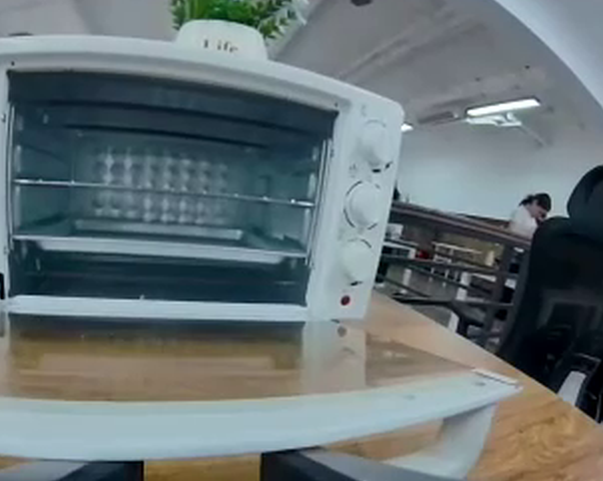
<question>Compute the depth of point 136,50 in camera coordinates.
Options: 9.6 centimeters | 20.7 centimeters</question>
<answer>20.7 centimeters</answer>
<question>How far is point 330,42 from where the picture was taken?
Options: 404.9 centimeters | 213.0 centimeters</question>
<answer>404.9 centimeters</answer>
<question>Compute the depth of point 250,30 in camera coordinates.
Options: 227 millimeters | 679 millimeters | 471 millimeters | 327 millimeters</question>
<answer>327 millimeters</answer>
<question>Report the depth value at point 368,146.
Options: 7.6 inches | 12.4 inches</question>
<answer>12.4 inches</answer>
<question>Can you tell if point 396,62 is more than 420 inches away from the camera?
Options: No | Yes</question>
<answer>No</answer>
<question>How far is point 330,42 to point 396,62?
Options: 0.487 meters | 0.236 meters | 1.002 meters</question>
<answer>1.002 meters</answer>
